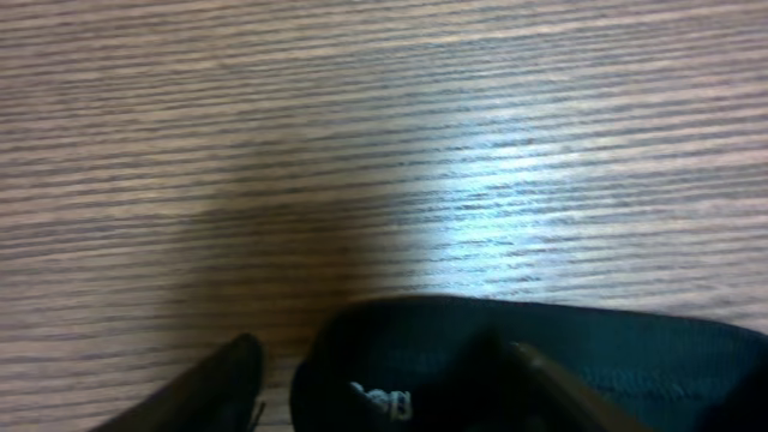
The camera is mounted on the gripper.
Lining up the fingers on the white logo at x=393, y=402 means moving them 3 millimetres to the right and 18 millimetres down.
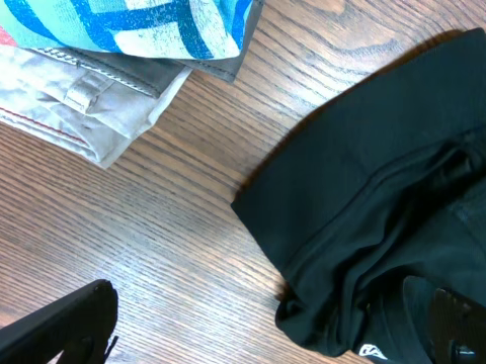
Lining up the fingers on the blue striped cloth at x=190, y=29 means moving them 29 millimetres to the left and 70 millimetres up.
